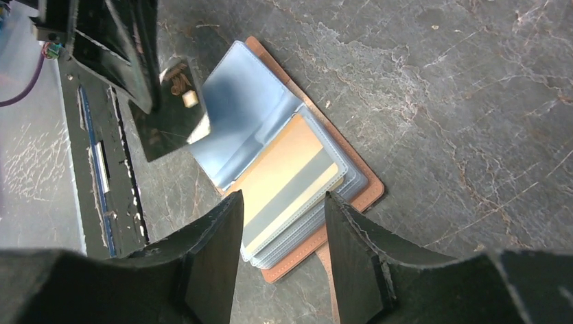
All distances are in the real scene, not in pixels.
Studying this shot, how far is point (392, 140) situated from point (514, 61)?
2.70 inches

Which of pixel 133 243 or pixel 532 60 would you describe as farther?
pixel 133 243

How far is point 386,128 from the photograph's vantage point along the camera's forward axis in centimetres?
17.6

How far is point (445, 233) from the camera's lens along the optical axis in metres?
0.154

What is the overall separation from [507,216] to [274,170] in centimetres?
12.9

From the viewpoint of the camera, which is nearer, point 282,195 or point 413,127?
point 413,127

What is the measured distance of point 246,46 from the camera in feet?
0.688

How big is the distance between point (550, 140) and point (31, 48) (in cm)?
75.5

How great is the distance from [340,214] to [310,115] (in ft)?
0.321

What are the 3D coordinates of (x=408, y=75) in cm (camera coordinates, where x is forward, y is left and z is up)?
(17.2, -7.1, 5.1)

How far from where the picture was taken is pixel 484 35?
0.153m

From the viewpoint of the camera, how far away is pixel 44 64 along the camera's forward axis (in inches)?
19.66

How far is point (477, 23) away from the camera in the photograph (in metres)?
0.155

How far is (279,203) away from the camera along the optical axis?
7.44 inches

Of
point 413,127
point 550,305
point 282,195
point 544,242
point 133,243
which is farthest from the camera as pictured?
point 133,243

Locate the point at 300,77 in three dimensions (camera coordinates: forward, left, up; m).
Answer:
(0.213, -0.010, 0.061)

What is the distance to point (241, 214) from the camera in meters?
0.135

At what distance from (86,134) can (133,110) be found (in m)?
0.208

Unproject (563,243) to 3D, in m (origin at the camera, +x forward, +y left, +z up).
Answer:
(0.128, -0.121, -0.036)

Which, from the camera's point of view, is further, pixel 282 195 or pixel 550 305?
pixel 282 195

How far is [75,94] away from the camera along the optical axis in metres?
0.413

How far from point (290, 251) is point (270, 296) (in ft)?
0.133

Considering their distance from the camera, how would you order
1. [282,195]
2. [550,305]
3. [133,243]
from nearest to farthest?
[550,305], [282,195], [133,243]
